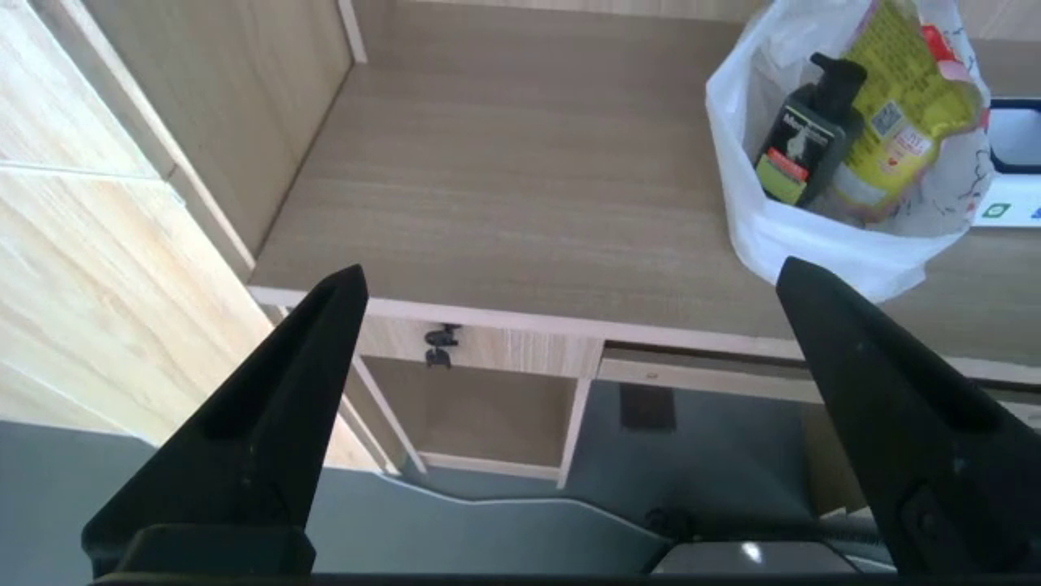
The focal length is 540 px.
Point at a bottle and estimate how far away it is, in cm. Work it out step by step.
Location: (818, 124)
Edges: (779, 113), (850, 148)
Apparent size = sqrt((850 - 779)^2 + (148 - 113)^2) = 79 px
Real size ≈ 6.3 cm
Distance = focal length * real size / apparent size = 540 * 6.3 / 79 = 43.1 cm
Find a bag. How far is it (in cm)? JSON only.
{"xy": [875, 254], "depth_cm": 37.1}
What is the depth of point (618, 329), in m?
0.427
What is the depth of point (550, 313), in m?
0.425
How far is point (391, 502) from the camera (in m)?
1.009
